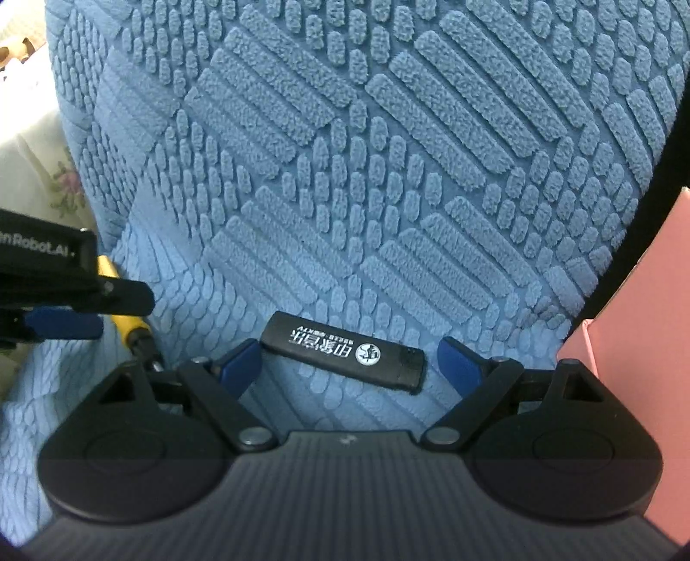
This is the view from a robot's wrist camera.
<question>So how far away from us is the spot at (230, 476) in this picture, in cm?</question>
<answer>approx. 4.4 centimeters</answer>
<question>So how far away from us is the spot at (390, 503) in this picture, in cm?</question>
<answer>approx. 4.0 centimeters</answer>
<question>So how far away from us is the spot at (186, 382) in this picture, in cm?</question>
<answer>approx. 7.4 centimeters</answer>
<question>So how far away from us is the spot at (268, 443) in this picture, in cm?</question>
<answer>approx. 5.5 centimeters</answer>
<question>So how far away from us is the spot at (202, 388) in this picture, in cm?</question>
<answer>approx. 7.3 centimeters</answer>
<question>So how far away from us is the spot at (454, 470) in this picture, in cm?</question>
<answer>approx. 4.6 centimeters</answer>
